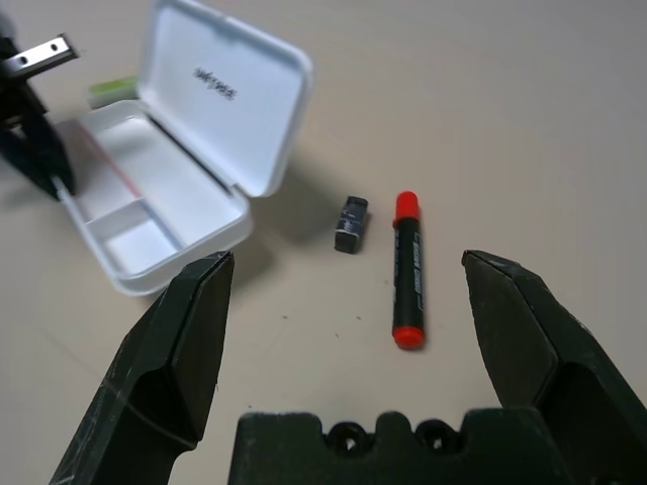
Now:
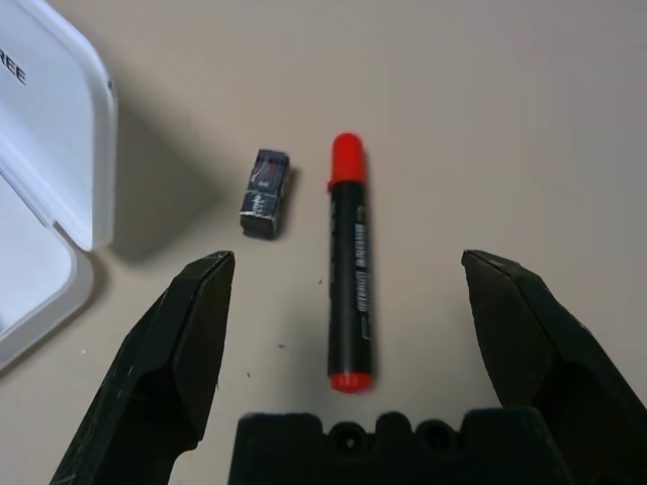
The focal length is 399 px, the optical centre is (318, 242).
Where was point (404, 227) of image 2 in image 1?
[447, 253]
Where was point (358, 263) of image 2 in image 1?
[415, 264]
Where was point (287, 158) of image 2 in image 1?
[366, 202]
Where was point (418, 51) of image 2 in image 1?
[456, 149]
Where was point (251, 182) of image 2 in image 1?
[343, 213]
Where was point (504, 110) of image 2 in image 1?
[520, 188]
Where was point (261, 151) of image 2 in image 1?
[350, 197]
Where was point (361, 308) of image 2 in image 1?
[417, 291]
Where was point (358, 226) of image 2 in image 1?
[415, 244]
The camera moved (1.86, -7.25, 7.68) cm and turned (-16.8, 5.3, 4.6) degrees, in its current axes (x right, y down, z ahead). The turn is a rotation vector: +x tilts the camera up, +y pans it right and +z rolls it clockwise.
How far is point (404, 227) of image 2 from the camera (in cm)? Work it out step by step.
Match in image 1: (447, 253)
Lens distortion: small
Corrected for the turn = (447, 253) rotated by (16.8, -5.3, -4.6) degrees = (407, 125)
Parallax in y = 125 - 227 = -102 px
Pixels from centre = 125 - 242 = -117 px
Depth = (focal length · move down - pixels from centre · move ahead) / parallax = (399 · (-7.25) - (-117) · 7.68) / (-102) = (-2892.75 - (-898.56)) / (-102) = -1994.19 / (-102) = 19.6 cm
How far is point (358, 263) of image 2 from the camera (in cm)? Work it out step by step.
Match in image 1: (415, 264)
Lens distortion: small
Corrected for the turn = (415, 264) rotated by (16.8, -5.3, -4.6) degrees = (375, 139)
Parallax in y = 139 - 263 = -124 px
Pixels from centre = 139 - 242 = -103 px
Depth = (focal length · move down - pixels from centre · move ahead) / parallax = (399 · (-7.25) - (-103) · 7.68) / (-124) = (-2892.75 - (-791.04)) / (-124) = -2101.71 / (-124) = 16.9 cm
